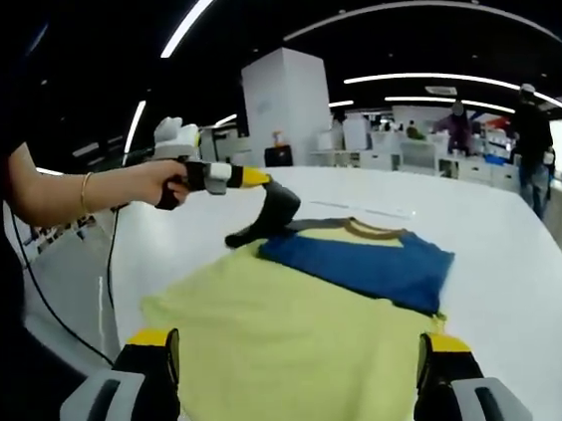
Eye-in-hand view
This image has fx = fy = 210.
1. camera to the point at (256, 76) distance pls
Somewhere near 2.959 meters.
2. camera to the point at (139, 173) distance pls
Somewhere near 0.236 meters.
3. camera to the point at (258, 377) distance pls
Somewhere near 0.147 meters.
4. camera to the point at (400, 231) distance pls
Somewhere near 0.355 meters.
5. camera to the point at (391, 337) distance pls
Somewhere near 0.158 meters.
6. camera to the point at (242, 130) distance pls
Somewhere near 3.575 meters.
